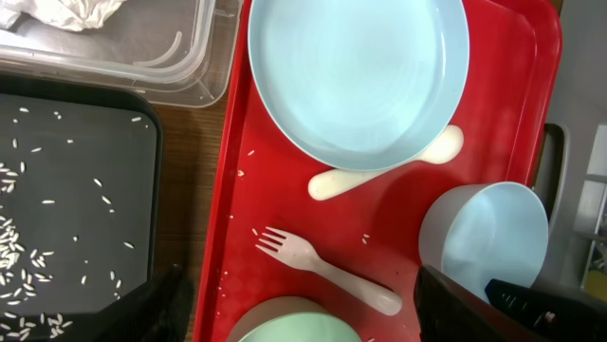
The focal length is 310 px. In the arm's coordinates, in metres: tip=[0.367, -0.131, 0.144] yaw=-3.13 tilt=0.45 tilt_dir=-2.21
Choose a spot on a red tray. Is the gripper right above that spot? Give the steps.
Red tray: pixel (262, 199)
Where the gripper would land: (247, 195)
Offset right in the picture ~ 0.011 m
Offset up in the picture ~ -0.003 m
Picture right, in the arm's axes = (cos(yaw), sin(yaw)) = (cos(-3.13), sin(-3.13)) = (-1.000, -0.012)
Picture up, in the arm's axes = (-sin(yaw), cos(yaw)) = (0.012, -1.000)
Move = offset right * picture right + offset up * picture up = 0.011 * (-1.000, -0.012) + (-0.003) * (0.012, -1.000) = (-0.011, 0.003) m
New position = tip + move = (0.367, -0.131) + (-0.011, 0.003) = (0.356, -0.128) m
Distance to move = sqrt((-0.011)**2 + 0.003**2) = 0.011 m
Lined up (within 0.02 m)? 0.011 < 0.02, so yes
